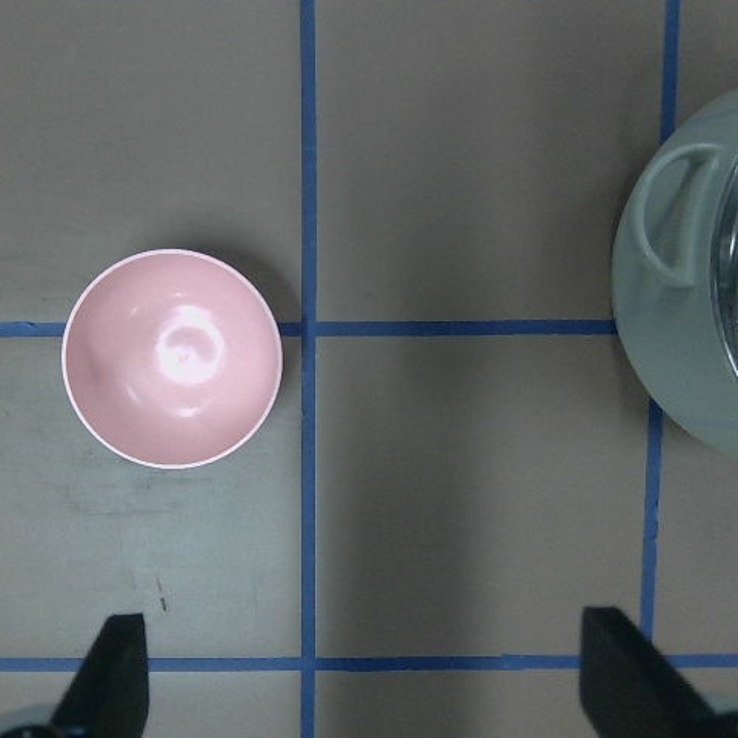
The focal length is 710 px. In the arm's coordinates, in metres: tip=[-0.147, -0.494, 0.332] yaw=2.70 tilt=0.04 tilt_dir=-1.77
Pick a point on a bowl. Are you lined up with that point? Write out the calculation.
Bowl: pixel (169, 339)
Spot straight below the gripper: (325, 421)
Gap right in the image: about -0.105 m
Gap up in the image: about 0.058 m
Image right, in the arm's axes = (cos(yaw), sin(yaw)) = (cos(2.70), sin(2.70)) = (-0.904, 0.427)
Image up, in the arm's axes = (-sin(yaw), cos(yaw)) = (-0.427, -0.904)
Move = gap right * image right + gap up * image up = -0.105 * (-0.904, 0.427) + 0.058 * (-0.427, -0.904) = (0.070, -0.097) m
Goal = tip + move = (-0.147, -0.494) + (0.070, -0.097) = (-0.077, -0.591) m
Length of the move = sqrt(0.070^2 + (-0.097)^2) = 0.120 m
Lined up (within 0.02 m)? 0.120 >= 0.02, so no
